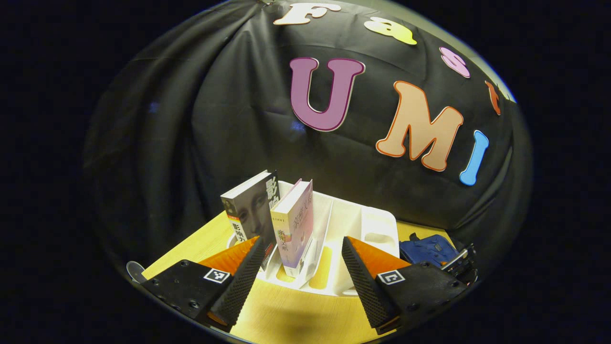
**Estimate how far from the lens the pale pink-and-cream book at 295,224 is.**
Estimated at 25.1 cm.

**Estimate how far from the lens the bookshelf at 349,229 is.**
Estimated at 39.9 cm.

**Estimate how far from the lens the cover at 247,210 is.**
Estimated at 23.4 cm.

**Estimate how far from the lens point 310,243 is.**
Estimated at 38.6 cm.

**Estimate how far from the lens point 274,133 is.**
Estimated at 53.3 cm.

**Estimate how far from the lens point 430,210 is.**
Estimated at 51.5 cm.

